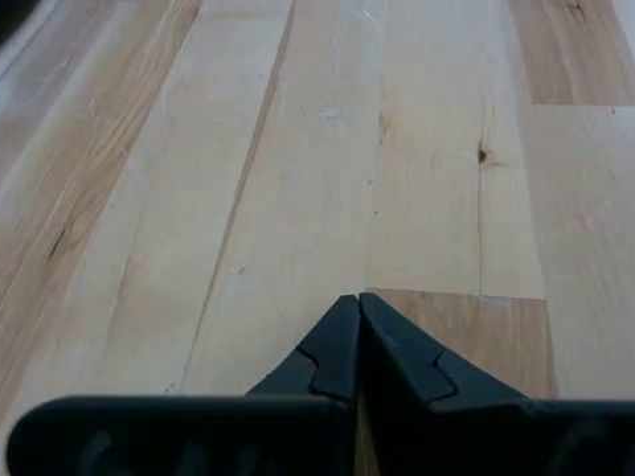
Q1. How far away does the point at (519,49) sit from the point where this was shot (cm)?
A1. about 15.2 cm

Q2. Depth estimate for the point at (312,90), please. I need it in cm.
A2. about 14.8 cm

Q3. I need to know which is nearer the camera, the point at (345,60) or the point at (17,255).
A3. the point at (17,255)

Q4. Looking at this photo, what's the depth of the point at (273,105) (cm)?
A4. about 14.7 cm

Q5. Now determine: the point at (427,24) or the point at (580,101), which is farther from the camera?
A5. the point at (427,24)

